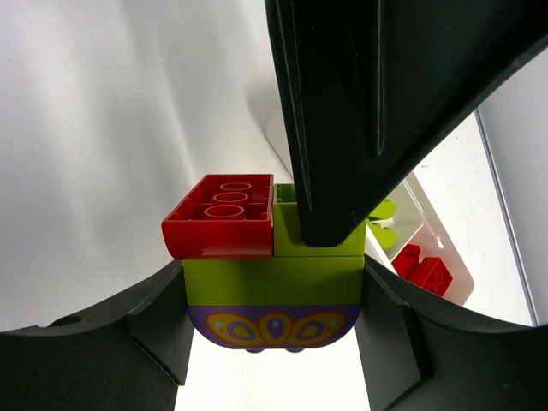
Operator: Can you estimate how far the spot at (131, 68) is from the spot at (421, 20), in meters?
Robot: 0.27 m
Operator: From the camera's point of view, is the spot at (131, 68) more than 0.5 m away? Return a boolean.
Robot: false
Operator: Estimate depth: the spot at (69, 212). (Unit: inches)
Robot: 9 in
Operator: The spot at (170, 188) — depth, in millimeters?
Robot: 278 mm
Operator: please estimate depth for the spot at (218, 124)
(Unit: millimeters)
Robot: 306 mm
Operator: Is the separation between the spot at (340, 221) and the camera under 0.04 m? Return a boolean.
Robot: false
